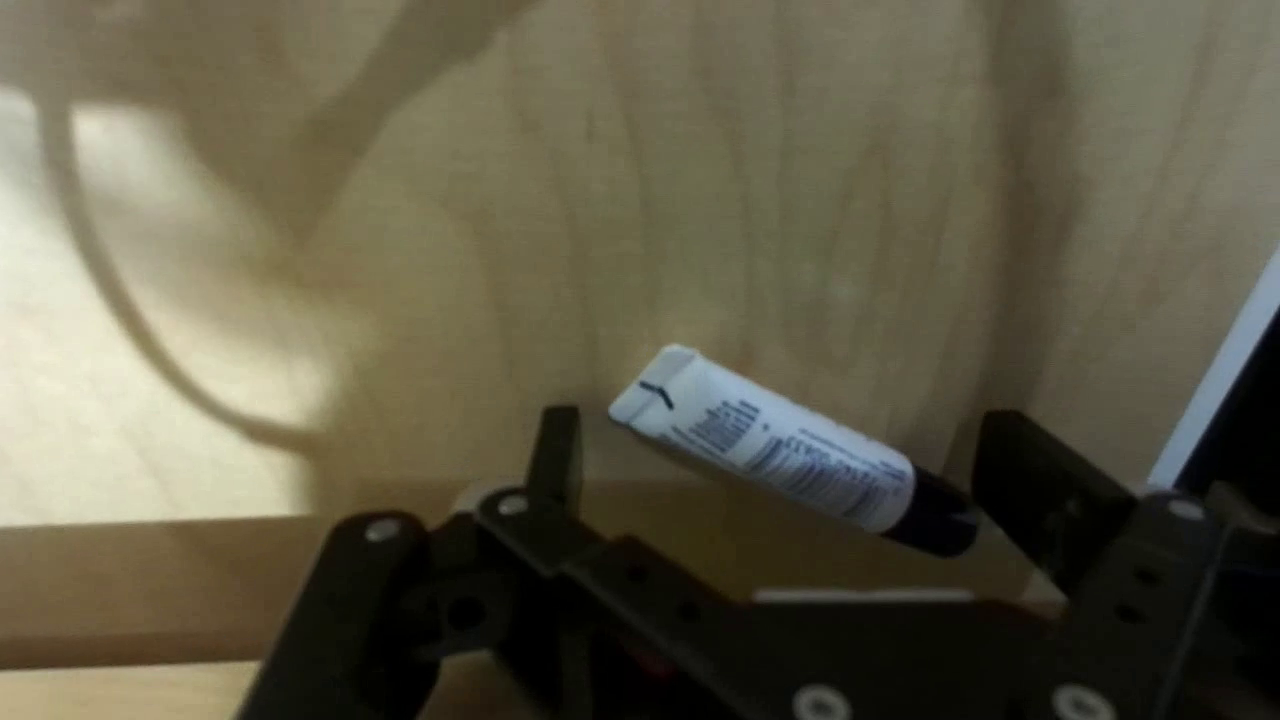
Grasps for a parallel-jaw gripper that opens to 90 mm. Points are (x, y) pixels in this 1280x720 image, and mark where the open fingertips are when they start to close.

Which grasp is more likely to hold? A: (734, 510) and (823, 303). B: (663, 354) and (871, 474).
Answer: A

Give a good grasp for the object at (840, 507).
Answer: [[754, 491], [846, 355]]

